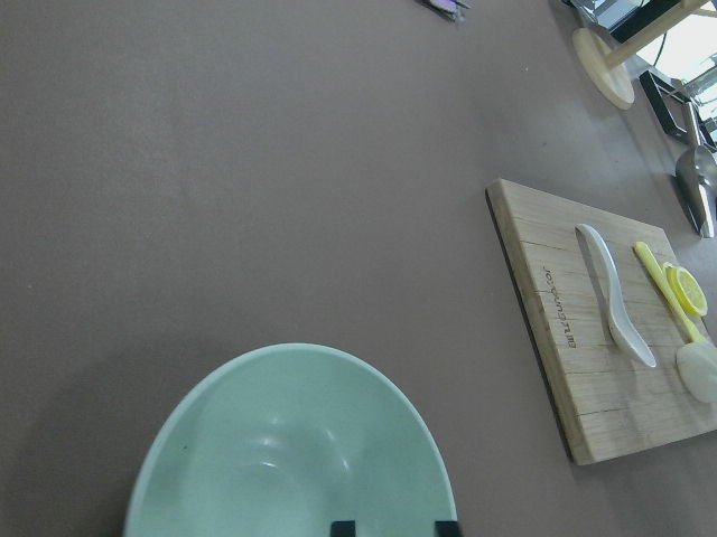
**the camera and point column 466, row 326 more than 20 cm apart? Yes or no?**
yes

**How much distance separates the camera from point column 401, row 149 (centimeters)? Number only.**
41.2

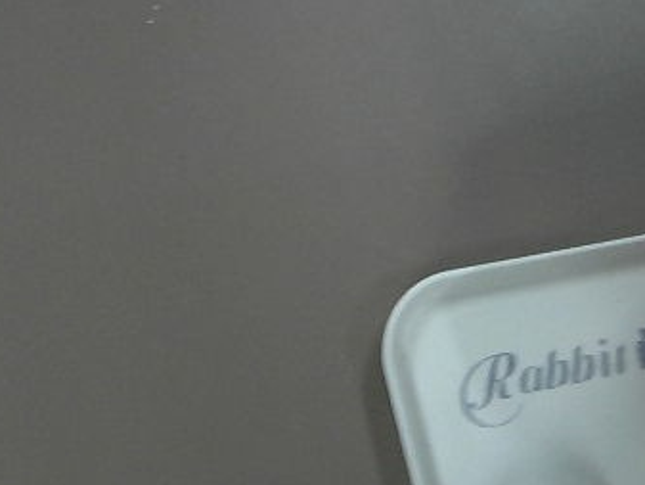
**the camera and point column 301, row 426 more than 60 cm apart? Yes or no?**
no

**How much distance separates the camera from point column 559, row 330 (centimeters)? Number only.**
36.8

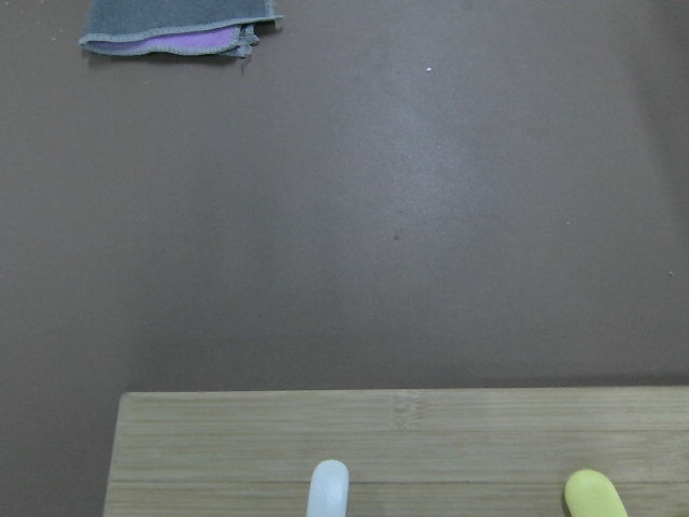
**the camera and point column 508, row 394 more than 30 cm apart? Yes or no?**
no

**How much distance separates the camera from point column 463, row 211 (centimeters)? Number only.**
29.5

